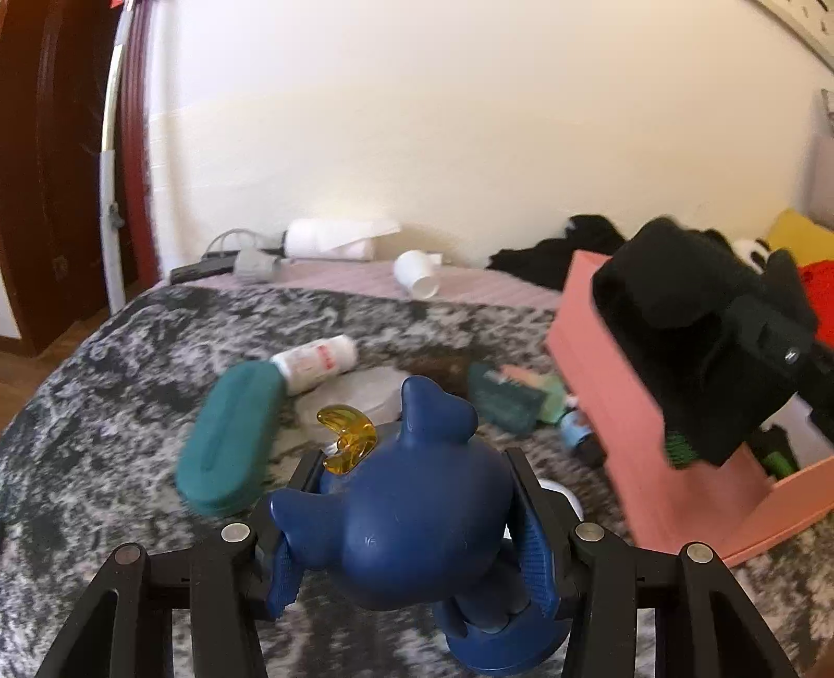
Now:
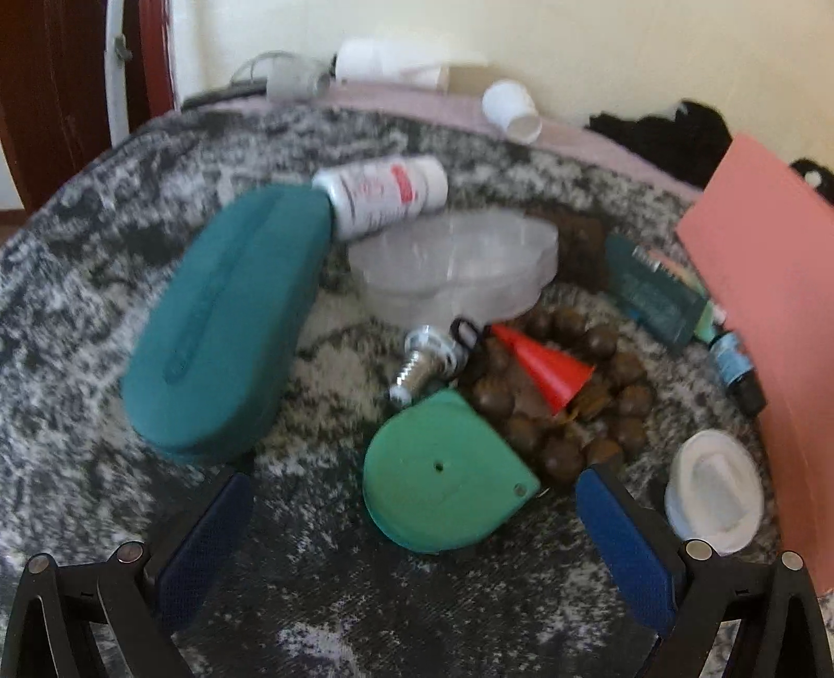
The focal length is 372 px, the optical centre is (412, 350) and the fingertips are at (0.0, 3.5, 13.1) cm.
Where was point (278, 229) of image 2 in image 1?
[254, 392]
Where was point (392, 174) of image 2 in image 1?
[318, 352]
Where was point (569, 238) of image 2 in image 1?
[437, 375]
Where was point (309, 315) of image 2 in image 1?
[275, 441]
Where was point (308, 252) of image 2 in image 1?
[271, 406]
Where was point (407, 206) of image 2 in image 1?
[329, 372]
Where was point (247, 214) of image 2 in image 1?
[236, 383]
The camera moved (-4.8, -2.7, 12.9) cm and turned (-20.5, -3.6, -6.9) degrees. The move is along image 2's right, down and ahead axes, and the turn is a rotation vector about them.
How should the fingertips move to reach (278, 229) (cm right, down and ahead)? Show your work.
In image 1: (254, 392)
Lens distortion: too large to triangulate
Depth ≈ 15.4 cm
Right of the camera ≈ -6.1 cm
Down from the camera ≈ -5.4 cm
From the fingertips = (right, down, depth) - fingertips = (-6.1, -5.4, 15.4) - (0.0, 3.5, 13.1) = (-6.1, -8.9, 2.3) cm
If I closed now, would that point be between the fingertips? no
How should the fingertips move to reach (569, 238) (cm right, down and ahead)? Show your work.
In image 1: (437, 375)
Lens distortion: too large to triangulate
Depth ≈ 21.9 cm
Right of the camera ≈ 10.2 cm
Down from the camera ≈ -7.3 cm
From the fingertips = (right, down, depth) - fingertips = (10.2, -7.3, 21.9) - (0.0, 3.5, 13.1) = (10.2, -10.8, 8.8) cm
If I closed now, would that point be between the fingertips? no
